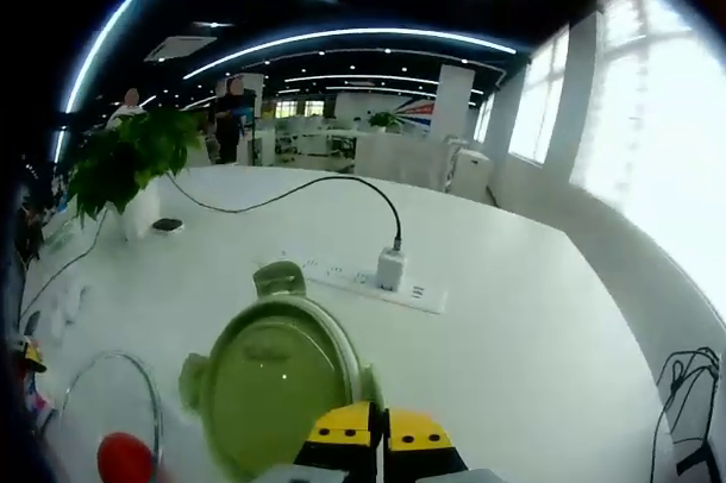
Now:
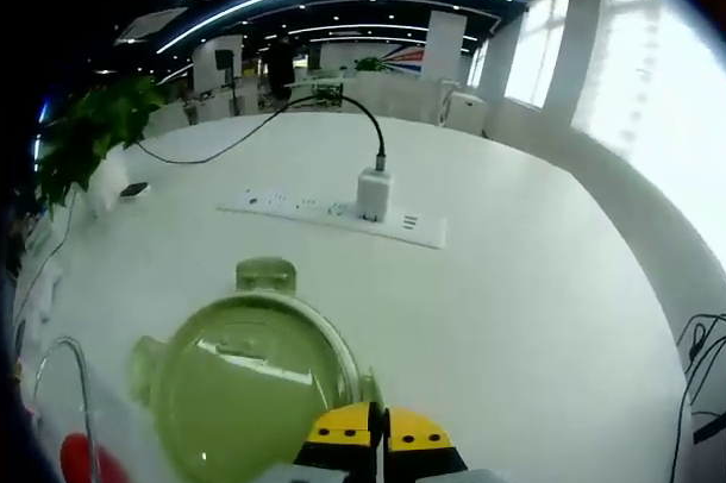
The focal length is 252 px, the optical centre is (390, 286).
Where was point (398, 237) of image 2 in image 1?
[407, 304]
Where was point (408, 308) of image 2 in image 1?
[415, 359]
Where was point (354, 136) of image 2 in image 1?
[370, 204]
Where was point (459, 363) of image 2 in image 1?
[452, 399]
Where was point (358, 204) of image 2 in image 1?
[378, 276]
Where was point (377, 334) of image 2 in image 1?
[393, 377]
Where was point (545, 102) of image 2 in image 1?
[546, 158]
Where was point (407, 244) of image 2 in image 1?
[416, 310]
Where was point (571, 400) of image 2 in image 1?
[542, 429]
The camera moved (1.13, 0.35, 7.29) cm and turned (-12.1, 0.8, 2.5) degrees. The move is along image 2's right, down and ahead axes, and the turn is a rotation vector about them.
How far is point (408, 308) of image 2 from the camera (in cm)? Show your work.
In image 1: (415, 359)
Lens distortion: small
Without the rotation = (415, 359) rotated by (12.1, -0.8, -2.5) degrees = (412, 303)
Parallax in y = 303 - 308 = -5 px, too small to triangulate
Depth by eye: about 19.9 cm
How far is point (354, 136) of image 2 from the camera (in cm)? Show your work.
In image 1: (370, 204)
Lens distortion: too large to triangulate
Depth by eye: about 49.1 cm
